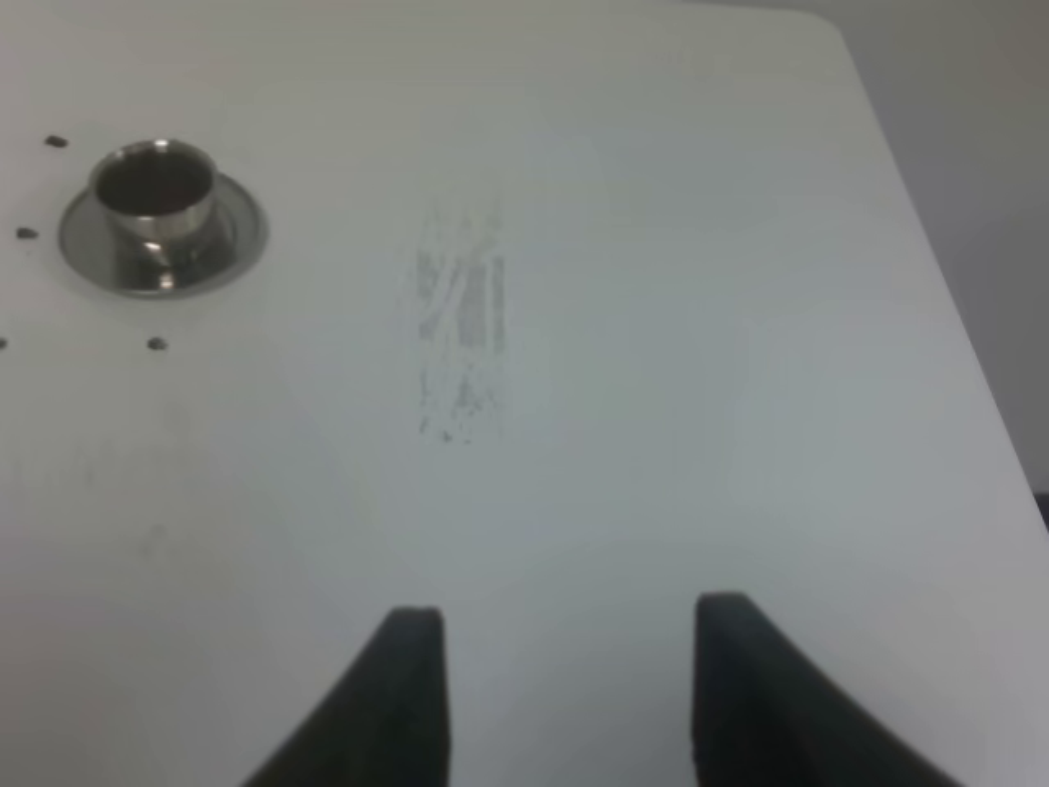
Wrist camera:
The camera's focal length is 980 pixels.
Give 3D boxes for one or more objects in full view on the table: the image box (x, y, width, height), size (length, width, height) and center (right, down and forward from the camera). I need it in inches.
- metal saucer: [59, 174, 208, 124]; [3.7, 2.7, 0.6]; [-6.9, -2.9, 19.2] in

